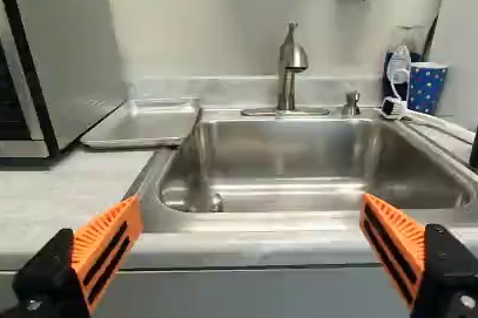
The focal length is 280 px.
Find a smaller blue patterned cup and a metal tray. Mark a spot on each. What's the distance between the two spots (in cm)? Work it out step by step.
Smaller blue patterned cup: pixel (426, 74), depth ≈ 72.1 cm
Metal tray: pixel (141, 122), depth ≈ 77.3 cm
Difference across the image ≈ 76.6 cm
Depth difference = 77.3 - 72.1 = 5.2 cm
Total distance = √(difference across the image² + depth difference²) = √(76.6² + 5.2²) = 76.8 cm
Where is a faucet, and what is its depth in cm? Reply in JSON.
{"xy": [293, 58], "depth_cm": 58.6}
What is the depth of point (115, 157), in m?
0.581
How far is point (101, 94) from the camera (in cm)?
71.1
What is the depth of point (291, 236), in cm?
37.6
